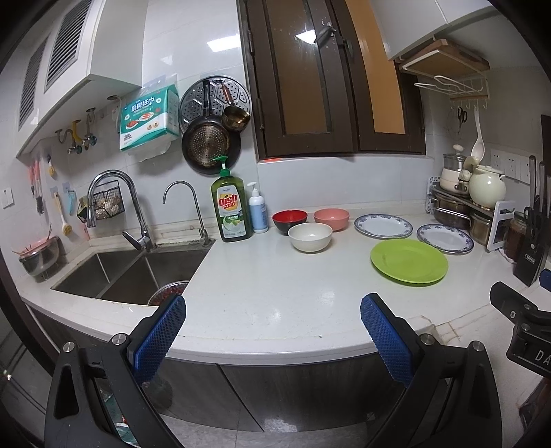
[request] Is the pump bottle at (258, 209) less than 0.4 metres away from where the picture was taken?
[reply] no
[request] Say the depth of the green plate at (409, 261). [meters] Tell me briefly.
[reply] Looks like 0.468 metres.
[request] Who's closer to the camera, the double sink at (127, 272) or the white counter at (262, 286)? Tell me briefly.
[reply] The white counter.
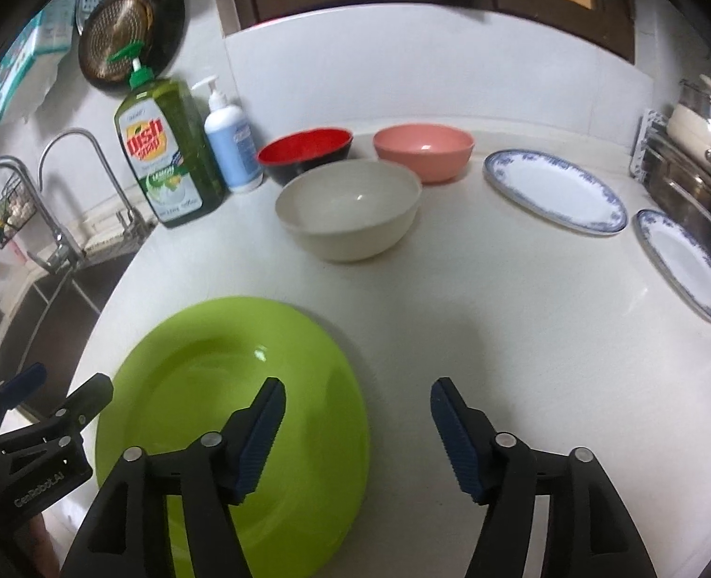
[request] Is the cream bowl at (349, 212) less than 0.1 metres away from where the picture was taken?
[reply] no
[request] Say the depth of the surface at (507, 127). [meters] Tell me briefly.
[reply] Looks like 0.358 metres.
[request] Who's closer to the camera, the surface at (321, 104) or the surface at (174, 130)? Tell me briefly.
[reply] The surface at (174, 130).
